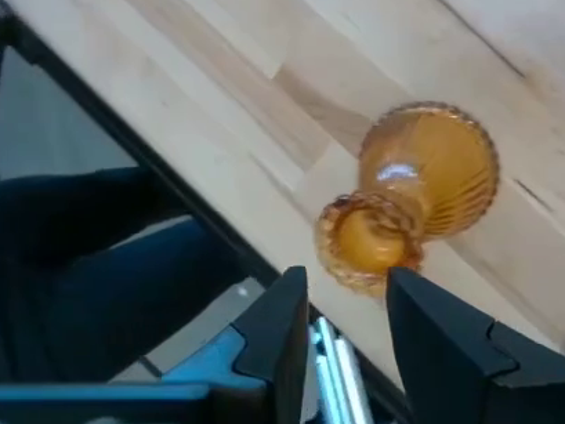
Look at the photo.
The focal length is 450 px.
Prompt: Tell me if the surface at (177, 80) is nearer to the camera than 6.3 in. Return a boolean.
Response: false

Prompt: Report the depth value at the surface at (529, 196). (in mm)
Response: It's 200 mm away.

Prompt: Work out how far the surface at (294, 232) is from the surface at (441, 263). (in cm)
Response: I get 8.9 cm.

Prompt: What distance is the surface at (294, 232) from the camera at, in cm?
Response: About 27.7 cm from the camera.

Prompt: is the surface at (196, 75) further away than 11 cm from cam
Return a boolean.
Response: true

